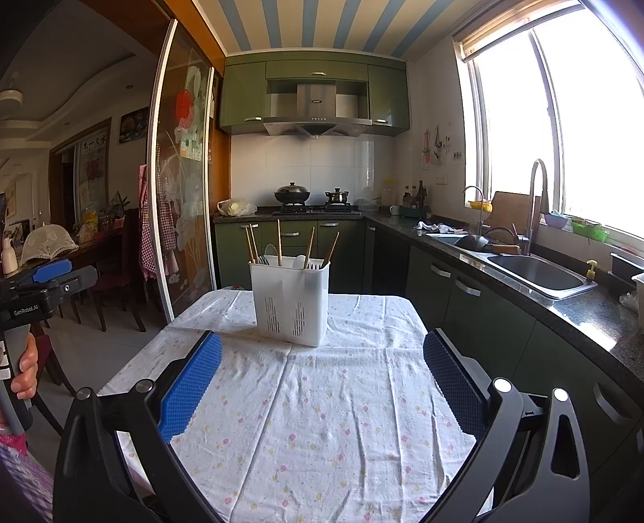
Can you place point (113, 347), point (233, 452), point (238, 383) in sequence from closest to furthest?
point (233, 452) → point (238, 383) → point (113, 347)

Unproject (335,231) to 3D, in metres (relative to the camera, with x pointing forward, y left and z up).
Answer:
(2.033, -0.132, 0.279)

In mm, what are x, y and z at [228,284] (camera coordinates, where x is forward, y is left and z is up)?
(2102, 808, -163)

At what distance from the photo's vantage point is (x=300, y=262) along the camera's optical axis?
0.461 metres

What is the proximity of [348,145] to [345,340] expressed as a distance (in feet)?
7.694

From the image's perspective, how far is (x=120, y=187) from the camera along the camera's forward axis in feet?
7.153

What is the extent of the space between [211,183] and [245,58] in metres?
1.273

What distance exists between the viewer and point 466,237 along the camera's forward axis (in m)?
1.031

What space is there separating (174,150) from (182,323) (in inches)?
47.78

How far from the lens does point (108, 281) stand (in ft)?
4.812

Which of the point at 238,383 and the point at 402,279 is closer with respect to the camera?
the point at 238,383

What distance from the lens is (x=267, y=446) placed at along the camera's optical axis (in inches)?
9.50

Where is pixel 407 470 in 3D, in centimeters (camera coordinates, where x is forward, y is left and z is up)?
(19.9, -10.0, -23.6)

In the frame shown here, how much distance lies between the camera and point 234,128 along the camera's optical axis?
197.4 cm

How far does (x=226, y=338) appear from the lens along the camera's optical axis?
0.466 metres

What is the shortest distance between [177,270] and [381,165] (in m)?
2.167

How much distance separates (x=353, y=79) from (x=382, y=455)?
2476 millimetres

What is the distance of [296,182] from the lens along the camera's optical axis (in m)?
2.407

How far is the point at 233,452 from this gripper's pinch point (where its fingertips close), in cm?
23.9

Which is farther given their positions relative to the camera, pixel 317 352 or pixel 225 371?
pixel 317 352

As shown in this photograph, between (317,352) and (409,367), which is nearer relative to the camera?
(409,367)

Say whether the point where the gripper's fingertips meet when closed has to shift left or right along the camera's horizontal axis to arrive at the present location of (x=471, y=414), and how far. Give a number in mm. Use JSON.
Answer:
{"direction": "right", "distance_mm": 50}

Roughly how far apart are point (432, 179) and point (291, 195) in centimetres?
121.6

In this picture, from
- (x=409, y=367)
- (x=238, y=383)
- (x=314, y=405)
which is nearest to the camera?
(x=314, y=405)

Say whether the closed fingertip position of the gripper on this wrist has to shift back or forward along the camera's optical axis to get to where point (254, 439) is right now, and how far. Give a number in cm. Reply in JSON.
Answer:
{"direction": "forward", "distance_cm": 12.1}

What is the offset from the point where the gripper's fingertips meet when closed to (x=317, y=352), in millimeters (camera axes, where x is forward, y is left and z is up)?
(310, 5, -123)

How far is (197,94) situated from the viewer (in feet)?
4.404
